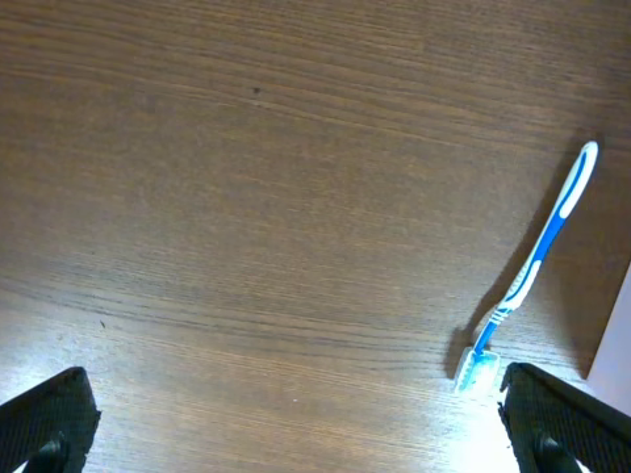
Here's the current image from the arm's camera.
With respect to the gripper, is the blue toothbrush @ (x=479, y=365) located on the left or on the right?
Right.
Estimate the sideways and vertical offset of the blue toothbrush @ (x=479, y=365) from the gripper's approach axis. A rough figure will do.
Shift 5 inches to the right and 6 inches down.
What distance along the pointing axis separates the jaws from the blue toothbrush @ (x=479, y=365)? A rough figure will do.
6 inches more.
